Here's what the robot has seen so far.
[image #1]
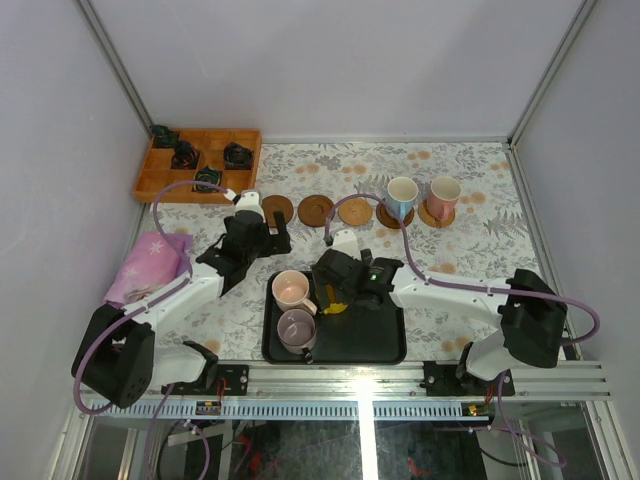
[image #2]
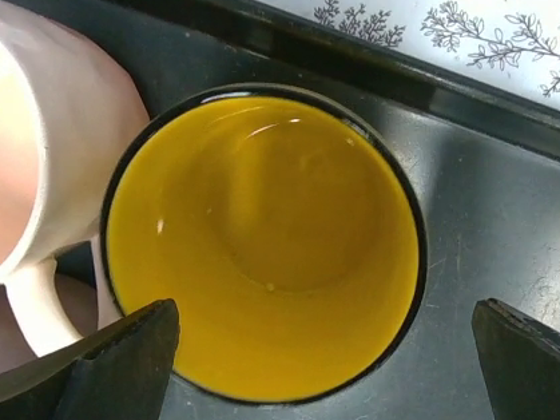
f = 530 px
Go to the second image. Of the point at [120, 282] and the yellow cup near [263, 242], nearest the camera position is the point at [120, 282].
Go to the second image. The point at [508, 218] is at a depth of 21 cm.
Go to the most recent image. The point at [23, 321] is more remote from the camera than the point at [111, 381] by 5 cm.
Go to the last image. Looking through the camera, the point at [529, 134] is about 20 cm away.
